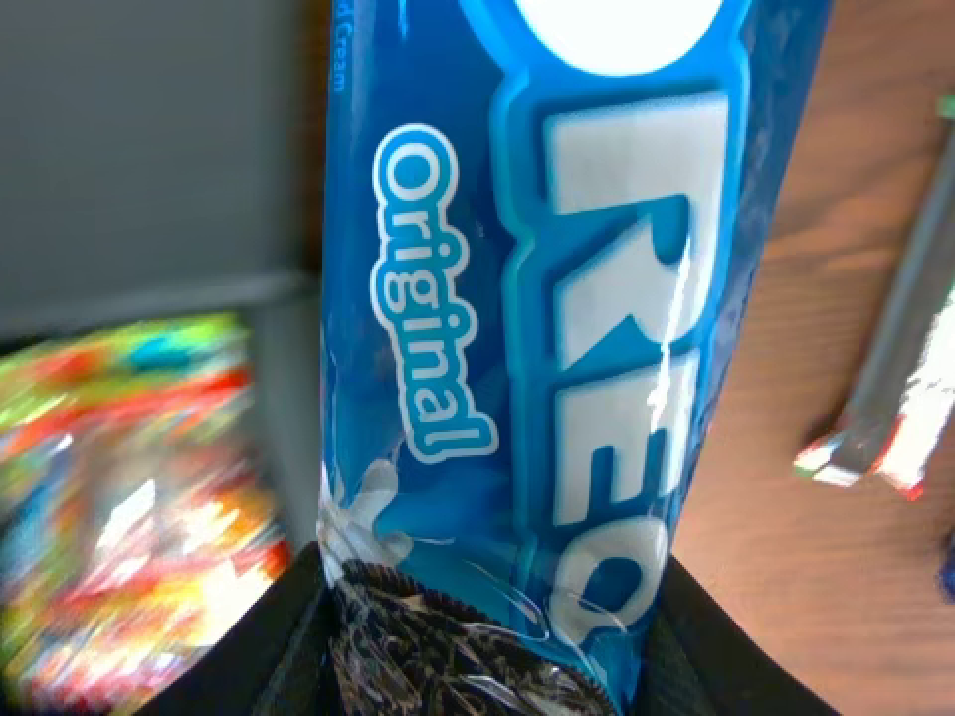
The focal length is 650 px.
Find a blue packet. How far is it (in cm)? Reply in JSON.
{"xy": [564, 132], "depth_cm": 5.7}
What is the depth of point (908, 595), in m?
0.247
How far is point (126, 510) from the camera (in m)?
0.263
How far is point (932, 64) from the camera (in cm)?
20.8
